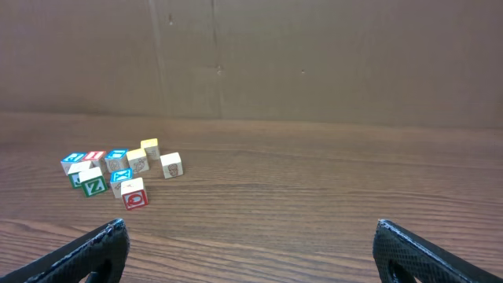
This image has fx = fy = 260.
1. sideways move needed to align with the green-lettered cube at (93, 184), in mm? A rough figure will do.
Left 240 mm.
2. How far does the TCP still need to travel forward to reach the level of the green-lettered cube at (93, 184), in mm? A rough figure will do.
~250 mm.
